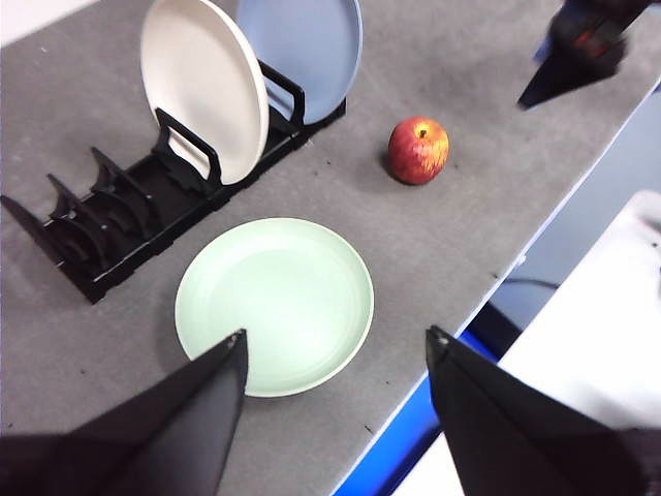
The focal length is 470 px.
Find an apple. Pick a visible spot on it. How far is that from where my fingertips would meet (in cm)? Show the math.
Where the fingertips would meet: at (337, 343), depth ≈ 13.3 cm
Apple: at (418, 147), depth ≈ 54.5 cm
Forward = object depth − fingertip depth = 54.5 − 13.3 = 41.2 cm
Right of the fingertips ≈ 9.4 cm
Down from the fingertips ≈ -14.5 cm
Distance = √(forward² + right² + down²) = √(41.2² + 9.4² + (-14.5)²) = 44.7 cm
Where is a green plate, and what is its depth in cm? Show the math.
Position in the image: (283, 279)
Edges: (198, 255), (355, 354)
Size in pixels = √((355 − 198)² + (354 − 255)²) = 186 px
Actual size ≈ 19.9 cm
Depth = focal length × actual size ÷ size in pixels = 470 × 19.9 ÷ 186 = 50.3 cm
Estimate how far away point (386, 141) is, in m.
0.633
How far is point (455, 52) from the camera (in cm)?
73.1
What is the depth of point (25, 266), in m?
0.523
